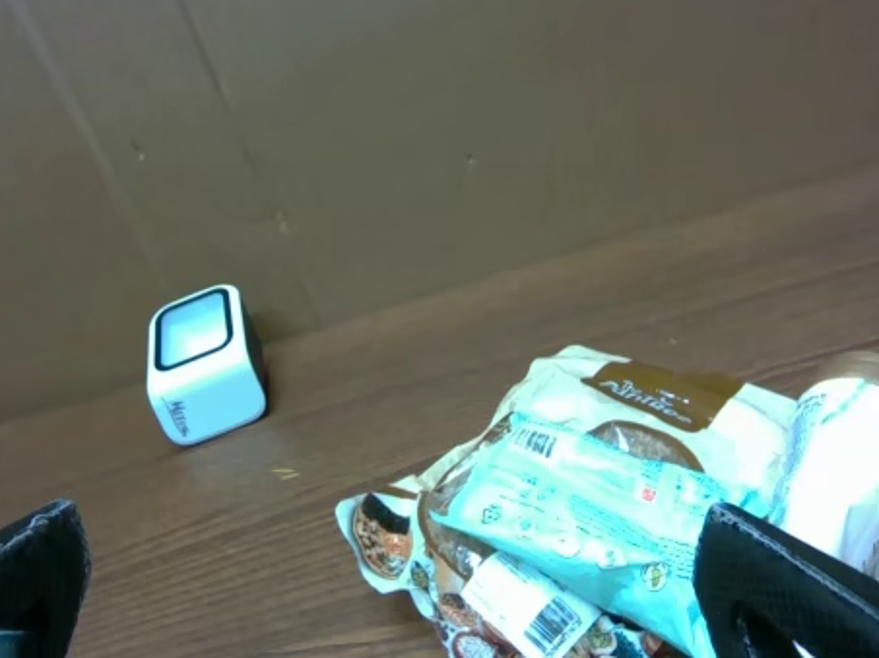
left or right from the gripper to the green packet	right
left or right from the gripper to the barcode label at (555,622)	right
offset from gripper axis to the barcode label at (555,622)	right 7cm / down 15cm
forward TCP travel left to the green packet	14cm
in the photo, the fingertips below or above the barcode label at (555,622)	above
